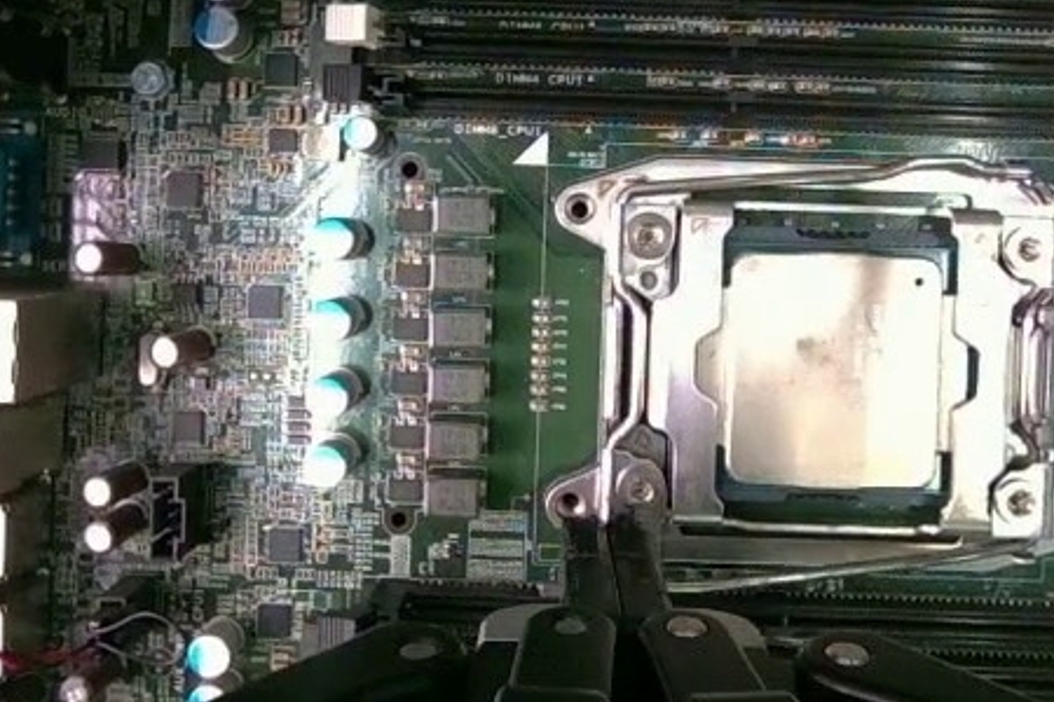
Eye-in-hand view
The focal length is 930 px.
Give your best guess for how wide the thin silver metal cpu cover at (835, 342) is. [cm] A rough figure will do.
I'd say 4 centimetres.
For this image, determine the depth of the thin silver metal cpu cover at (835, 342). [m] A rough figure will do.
About 0.17 metres from the camera.
